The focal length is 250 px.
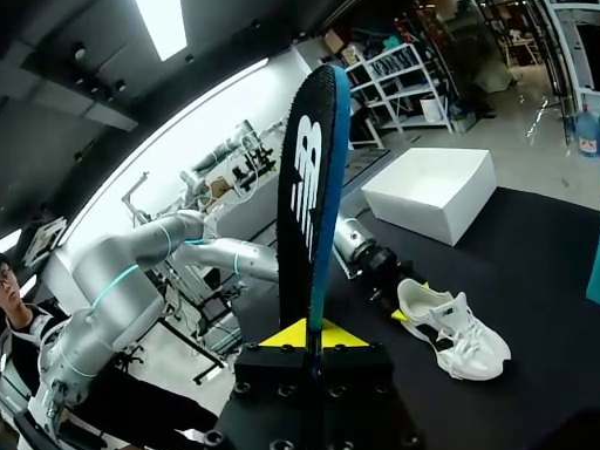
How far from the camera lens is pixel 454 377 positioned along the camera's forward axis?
0.330 meters

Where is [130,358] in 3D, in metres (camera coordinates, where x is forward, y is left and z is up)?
(2.849, 2.785, -2.108)

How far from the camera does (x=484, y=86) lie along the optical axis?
10.483ft

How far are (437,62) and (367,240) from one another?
3.314 meters

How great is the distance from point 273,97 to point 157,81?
2312 mm

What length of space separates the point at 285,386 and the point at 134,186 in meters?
2.171

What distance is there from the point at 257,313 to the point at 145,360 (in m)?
3.295

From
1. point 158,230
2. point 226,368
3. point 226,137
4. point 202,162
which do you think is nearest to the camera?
point 158,230

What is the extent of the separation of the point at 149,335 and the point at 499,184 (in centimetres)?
517.7

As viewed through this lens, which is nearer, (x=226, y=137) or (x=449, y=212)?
(x=449, y=212)

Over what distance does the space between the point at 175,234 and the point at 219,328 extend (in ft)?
5.011

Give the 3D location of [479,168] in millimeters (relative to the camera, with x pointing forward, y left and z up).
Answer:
(554, -510, 167)

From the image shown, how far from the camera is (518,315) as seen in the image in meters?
0.325

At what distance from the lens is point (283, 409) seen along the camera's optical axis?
6.0cm

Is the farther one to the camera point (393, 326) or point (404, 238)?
point (404, 238)

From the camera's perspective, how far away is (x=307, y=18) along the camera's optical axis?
360.1cm

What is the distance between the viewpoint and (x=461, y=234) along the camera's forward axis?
0.586 m

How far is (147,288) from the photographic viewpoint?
13.82 inches

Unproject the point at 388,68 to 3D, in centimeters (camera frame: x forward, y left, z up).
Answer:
(307.2, -132.2, 243.4)

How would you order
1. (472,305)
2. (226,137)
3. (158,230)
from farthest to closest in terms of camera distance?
(226,137) > (158,230) > (472,305)

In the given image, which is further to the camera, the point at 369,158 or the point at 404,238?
the point at 369,158

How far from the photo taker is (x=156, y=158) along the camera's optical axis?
3.891 meters

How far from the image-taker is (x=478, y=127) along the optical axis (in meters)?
2.534
